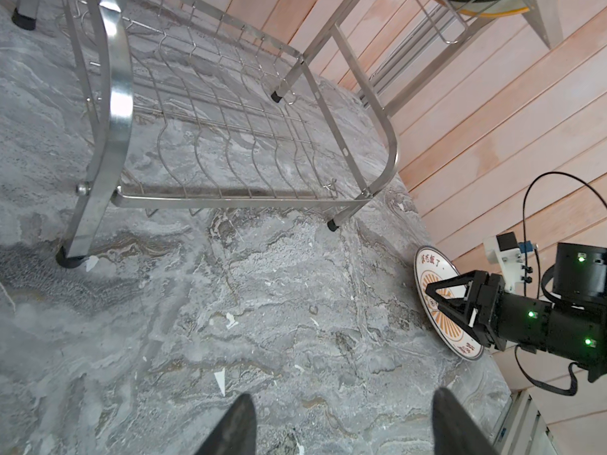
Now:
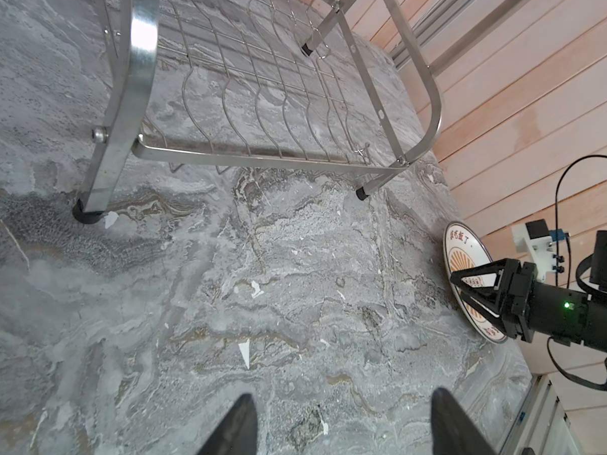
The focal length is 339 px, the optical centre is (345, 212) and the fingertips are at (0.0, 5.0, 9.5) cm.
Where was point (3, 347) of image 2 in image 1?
out of view
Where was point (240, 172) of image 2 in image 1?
[214, 212]
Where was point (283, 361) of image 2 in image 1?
[258, 387]
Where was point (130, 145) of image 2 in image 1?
[109, 196]
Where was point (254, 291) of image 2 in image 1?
[228, 322]
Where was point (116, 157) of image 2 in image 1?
[96, 207]
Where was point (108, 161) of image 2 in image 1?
[90, 211]
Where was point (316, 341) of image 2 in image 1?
[290, 367]
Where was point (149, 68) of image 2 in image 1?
[126, 131]
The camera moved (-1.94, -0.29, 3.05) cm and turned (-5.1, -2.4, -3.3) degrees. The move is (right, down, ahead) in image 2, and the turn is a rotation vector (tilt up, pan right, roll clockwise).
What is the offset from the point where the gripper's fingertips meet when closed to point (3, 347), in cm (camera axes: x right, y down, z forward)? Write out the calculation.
In image 1: out of view, so can't triangulate
Estimated depth ≈ 17.3 cm
Right of the camera ≈ -17.5 cm
Down from the camera ≈ 6.4 cm
Offset = (right, down, depth) − fingertips = (-17.5, 6.4, 17.3) − (0.0, 5.0, 9.5) = (-17.5, 1.4, 7.8) cm
Between the fingers? no
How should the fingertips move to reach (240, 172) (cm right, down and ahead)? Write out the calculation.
In image 1: (214, 212)
Lens distortion: small
With the camera's turn undone = (214, 212) rotated by (5.1, 2.4, 3.3) degrees = (231, 175)
Parallax in x = 231 − 240 = -9 px, too small to triangulate
Estimated depth ≈ 32.7 cm
Right of the camera ≈ -10.1 cm
Down from the camera ≈ -3.7 cm
Offset = (right, down, depth) − fingertips = (-10.1, -3.7, 32.7) − (0.0, 5.0, 9.5) = (-10.1, -8.7, 23.2) cm
Between the fingers? no
